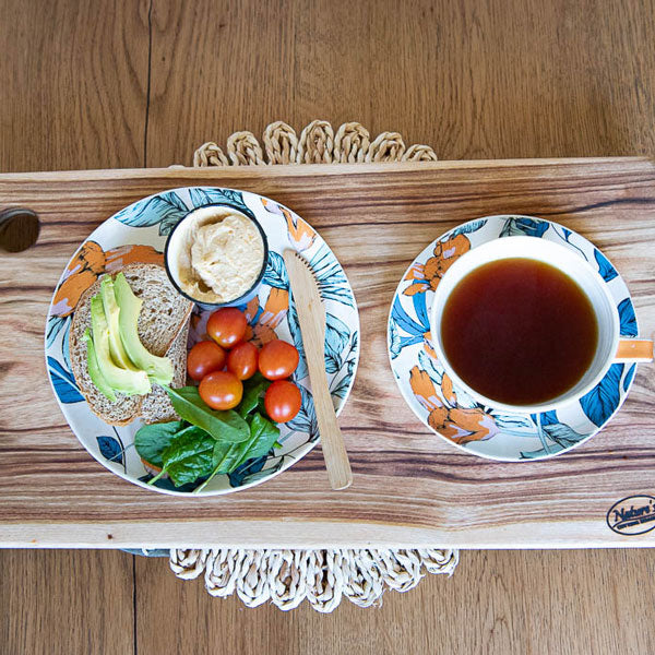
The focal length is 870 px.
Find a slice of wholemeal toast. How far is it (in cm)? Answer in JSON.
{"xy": [151, 333], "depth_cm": 56.5}
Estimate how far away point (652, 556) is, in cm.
67.4
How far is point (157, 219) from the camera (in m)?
0.58
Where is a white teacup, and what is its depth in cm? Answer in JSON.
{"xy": [587, 286], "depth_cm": 51.7}
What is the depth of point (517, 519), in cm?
55.0
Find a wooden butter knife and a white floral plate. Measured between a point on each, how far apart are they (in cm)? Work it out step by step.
Wooden butter knife: at (318, 366), depth ≈ 55.5 cm
White floral plate: at (260, 311), depth ≈ 58.6 cm
Difference in the image plane ≈ 5.3 cm
Depth difference = 58.6 - 55.5 = 3.1 cm
Total distance = √(difference in the image plane² + depth difference²) = √(5.3² + 3.1²) = 6.1 cm
